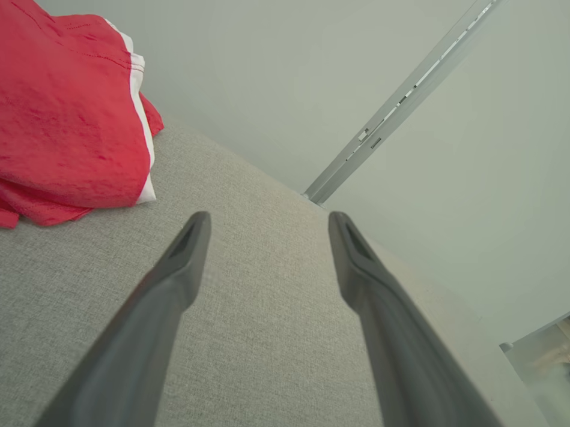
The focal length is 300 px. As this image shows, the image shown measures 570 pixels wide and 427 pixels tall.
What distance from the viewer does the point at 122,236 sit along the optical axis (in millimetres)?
238

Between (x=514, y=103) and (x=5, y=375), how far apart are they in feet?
3.444

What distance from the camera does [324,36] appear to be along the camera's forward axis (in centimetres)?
66.5

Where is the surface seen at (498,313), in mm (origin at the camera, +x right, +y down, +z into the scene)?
(847, 399, 1219)

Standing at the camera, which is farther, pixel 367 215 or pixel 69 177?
pixel 367 215

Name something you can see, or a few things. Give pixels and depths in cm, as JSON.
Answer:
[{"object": "garment", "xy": [26, 111], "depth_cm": 16.5}]

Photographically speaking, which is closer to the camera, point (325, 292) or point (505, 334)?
point (325, 292)

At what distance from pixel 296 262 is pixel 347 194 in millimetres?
601

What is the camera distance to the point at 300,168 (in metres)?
0.861

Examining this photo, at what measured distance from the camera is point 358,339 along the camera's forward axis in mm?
340

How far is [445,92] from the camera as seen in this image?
0.761 metres

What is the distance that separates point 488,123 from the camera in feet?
2.647

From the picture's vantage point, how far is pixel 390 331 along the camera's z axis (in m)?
0.068

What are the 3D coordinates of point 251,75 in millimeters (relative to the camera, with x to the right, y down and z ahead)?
(-82, -341, 704)

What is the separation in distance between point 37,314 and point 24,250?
47 millimetres

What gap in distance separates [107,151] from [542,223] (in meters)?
1.232

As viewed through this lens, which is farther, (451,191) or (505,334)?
(505,334)

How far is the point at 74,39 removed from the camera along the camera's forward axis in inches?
8.98
